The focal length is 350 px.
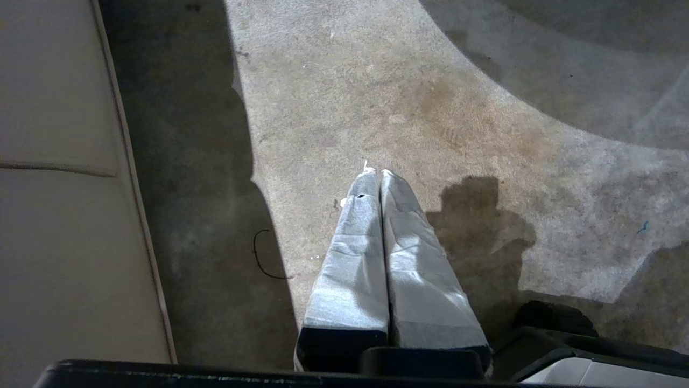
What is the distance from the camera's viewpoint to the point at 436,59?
586 mm

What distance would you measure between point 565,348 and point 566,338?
0.048 meters

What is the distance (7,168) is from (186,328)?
40.2cm

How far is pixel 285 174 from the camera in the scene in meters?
0.583

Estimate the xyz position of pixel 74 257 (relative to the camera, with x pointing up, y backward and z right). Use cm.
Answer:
(-4.9, -29.9, -23.4)

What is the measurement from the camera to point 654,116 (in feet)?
1.948

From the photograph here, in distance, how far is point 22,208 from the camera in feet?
0.852

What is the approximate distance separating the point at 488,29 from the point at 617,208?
37.8cm

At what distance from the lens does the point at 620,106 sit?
0.592 metres

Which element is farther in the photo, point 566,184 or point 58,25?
point 566,184

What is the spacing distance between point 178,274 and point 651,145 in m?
0.833

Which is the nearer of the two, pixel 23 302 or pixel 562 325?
pixel 23 302

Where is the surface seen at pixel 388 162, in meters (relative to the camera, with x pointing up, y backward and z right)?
(0.064, -0.585, 0.073)

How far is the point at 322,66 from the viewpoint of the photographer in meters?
0.582

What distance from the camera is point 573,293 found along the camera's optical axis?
59.6 centimetres

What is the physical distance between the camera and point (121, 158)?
40.8cm

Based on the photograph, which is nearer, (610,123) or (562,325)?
(562,325)
